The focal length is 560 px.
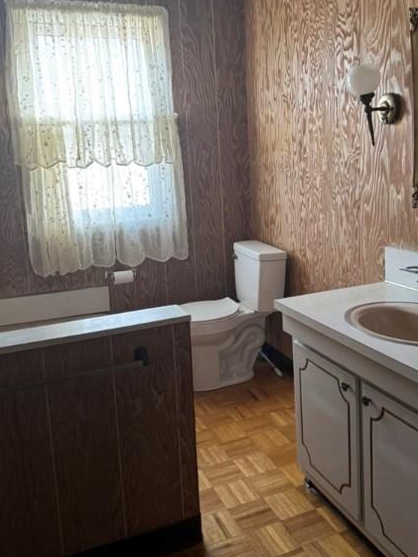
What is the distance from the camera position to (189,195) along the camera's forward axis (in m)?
3.55

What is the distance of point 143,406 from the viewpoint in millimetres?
1892

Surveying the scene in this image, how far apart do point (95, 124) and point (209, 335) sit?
4.52ft

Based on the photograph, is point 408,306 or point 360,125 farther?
point 360,125

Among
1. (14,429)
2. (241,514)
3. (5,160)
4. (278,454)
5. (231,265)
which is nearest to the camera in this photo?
(14,429)

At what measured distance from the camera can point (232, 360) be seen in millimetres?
3398

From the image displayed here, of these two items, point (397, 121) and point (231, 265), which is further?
point (231, 265)

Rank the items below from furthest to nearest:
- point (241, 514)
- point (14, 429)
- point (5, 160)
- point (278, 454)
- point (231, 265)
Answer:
point (231, 265) → point (5, 160) → point (278, 454) → point (241, 514) → point (14, 429)

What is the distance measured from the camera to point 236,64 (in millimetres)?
3492

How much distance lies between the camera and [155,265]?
356 cm

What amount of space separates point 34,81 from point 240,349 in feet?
6.38

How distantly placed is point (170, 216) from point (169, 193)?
0.15 m

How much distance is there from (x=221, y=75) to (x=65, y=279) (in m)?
1.60

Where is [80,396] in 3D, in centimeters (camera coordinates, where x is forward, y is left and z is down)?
(181, 40, 37)

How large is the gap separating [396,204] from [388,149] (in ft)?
0.76

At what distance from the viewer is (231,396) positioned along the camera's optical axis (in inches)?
128

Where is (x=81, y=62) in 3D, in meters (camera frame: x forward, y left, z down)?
(3.14, 0.72, -1.23)

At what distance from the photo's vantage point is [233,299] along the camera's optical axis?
3.79 metres

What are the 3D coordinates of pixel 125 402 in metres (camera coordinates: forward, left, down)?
(1.87, 0.27, 0.41)

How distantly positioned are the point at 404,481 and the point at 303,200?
68.2 inches

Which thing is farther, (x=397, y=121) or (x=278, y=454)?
(x=278, y=454)

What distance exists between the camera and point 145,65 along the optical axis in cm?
327

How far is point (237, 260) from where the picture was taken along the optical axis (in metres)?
3.57
